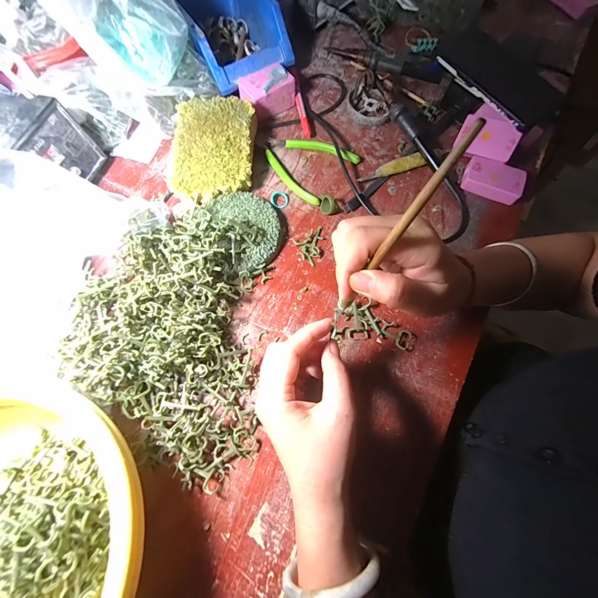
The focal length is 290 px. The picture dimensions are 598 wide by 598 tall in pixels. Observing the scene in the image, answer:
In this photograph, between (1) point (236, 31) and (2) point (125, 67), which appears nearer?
(2) point (125, 67)

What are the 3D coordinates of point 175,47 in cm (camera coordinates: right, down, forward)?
(-14.6, -29.7, 34.3)

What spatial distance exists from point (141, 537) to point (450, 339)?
12.55 inches

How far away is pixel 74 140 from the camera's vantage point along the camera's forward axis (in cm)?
33.4

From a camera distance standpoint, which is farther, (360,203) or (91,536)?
(360,203)

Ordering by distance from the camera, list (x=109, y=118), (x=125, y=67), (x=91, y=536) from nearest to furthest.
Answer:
(x=91, y=536)
(x=125, y=67)
(x=109, y=118)

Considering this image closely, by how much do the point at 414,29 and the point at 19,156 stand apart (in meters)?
0.592

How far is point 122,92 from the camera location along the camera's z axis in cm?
34.4

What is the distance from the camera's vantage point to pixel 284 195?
37.1 cm

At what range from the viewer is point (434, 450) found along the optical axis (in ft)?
0.910

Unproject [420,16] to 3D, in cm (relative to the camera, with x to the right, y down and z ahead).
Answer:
(19.3, -44.6, 45.9)

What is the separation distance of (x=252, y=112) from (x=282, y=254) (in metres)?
0.188

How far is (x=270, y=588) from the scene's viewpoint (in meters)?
0.243

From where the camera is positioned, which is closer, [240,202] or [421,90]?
[240,202]

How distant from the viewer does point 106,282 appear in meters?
0.304

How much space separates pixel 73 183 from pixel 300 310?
266mm

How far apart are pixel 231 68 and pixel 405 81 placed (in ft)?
0.864

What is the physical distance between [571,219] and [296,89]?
1.473 meters

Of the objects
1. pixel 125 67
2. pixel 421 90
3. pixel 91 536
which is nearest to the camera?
pixel 91 536

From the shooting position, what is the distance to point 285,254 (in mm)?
348

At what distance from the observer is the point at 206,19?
0.449 m

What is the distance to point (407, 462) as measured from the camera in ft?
0.902

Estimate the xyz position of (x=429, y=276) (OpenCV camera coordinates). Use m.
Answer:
(0.088, -0.015, 0.195)
